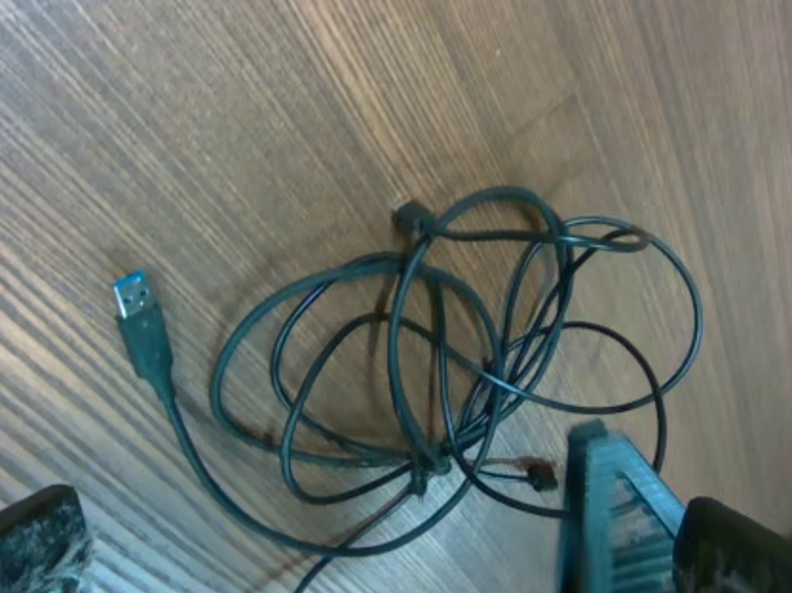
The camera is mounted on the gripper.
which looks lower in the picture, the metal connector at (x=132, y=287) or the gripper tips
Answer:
The gripper tips
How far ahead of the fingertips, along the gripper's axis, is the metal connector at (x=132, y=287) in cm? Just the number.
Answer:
12.1
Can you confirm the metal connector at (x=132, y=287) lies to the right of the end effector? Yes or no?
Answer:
No
